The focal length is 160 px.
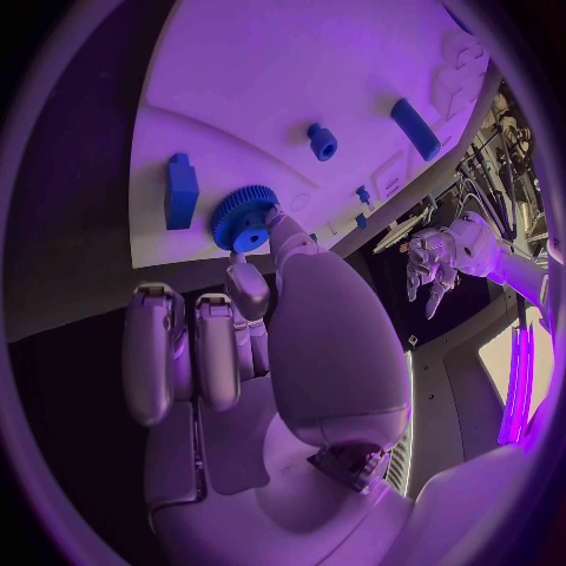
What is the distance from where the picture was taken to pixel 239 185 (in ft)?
0.328

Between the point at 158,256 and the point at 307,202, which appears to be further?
the point at 307,202

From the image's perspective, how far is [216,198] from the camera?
99mm

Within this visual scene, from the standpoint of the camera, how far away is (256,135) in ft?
0.211

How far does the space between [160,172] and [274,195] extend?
0.081 m

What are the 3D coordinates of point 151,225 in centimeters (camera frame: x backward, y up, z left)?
(-8.6, 3.1, 8.7)

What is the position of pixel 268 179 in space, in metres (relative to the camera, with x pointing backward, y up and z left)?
(-0.107, 0.061, 0.008)

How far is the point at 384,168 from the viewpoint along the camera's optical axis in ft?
0.492

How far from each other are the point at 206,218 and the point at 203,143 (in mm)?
54

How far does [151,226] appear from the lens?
8.7cm

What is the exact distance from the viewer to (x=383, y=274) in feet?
8.671

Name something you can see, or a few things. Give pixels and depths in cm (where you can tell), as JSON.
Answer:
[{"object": "blue block", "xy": [179, 192], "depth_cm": 5.4}, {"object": "board", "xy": [283, 71]}]

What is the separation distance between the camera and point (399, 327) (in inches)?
94.44

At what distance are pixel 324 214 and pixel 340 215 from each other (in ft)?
0.150

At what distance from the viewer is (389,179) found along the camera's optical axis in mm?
176

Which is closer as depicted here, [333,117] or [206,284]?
[333,117]

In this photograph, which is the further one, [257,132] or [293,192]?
[293,192]

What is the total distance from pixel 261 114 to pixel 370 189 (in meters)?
0.202
